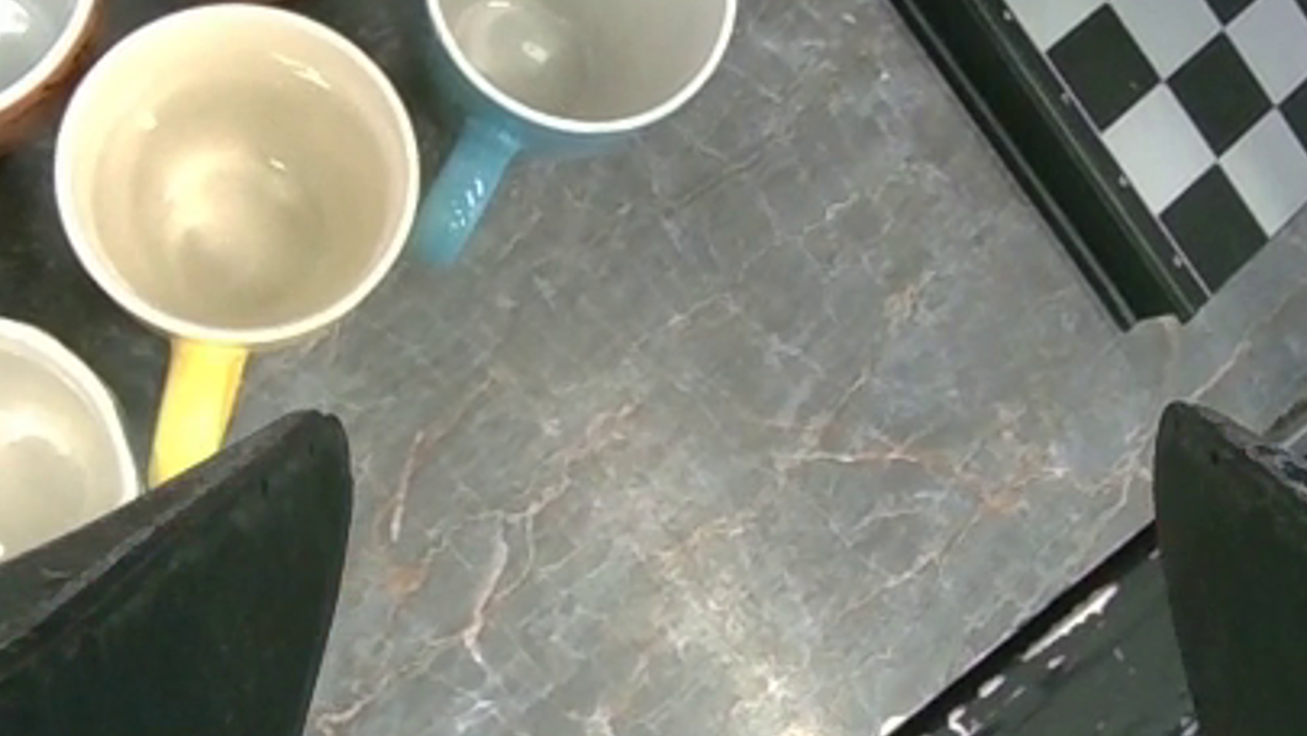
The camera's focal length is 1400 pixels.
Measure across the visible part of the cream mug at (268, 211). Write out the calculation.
Actual size: about 7.8 cm
Edge pixels: (93, 273), (416, 160)
Apparent size = sqrt((416 - 93)^2 + (273 - 160)^2) = 342 px
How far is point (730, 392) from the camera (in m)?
0.469
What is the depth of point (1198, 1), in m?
0.511
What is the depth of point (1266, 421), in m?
0.545
